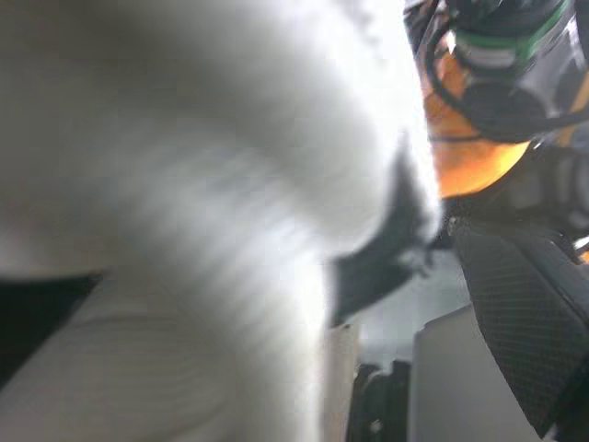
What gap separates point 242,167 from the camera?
6.7 centimetres

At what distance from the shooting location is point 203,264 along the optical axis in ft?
0.216

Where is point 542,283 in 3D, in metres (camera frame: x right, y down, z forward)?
(0.045, 0.011, 0.065)

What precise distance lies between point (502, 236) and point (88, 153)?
0.274 feet

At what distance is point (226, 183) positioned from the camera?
6.6 centimetres

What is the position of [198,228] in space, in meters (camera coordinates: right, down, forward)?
(-0.018, 0.001, 0.065)

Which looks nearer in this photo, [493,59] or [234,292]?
[234,292]

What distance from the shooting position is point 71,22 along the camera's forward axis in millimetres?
53

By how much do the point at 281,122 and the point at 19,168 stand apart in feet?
0.150

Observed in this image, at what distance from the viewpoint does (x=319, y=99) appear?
0.066m

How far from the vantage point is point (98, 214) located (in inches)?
2.54

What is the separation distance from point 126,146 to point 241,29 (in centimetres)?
2.8

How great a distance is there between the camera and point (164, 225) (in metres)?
0.064

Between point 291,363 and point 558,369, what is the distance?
4.6cm

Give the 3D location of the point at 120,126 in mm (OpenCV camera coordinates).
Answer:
(-30, -16, 61)

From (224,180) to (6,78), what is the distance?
0.118 ft

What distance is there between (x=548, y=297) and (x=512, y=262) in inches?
0.44

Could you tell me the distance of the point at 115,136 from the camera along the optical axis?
0.200 feet

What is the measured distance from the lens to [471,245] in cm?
8.9
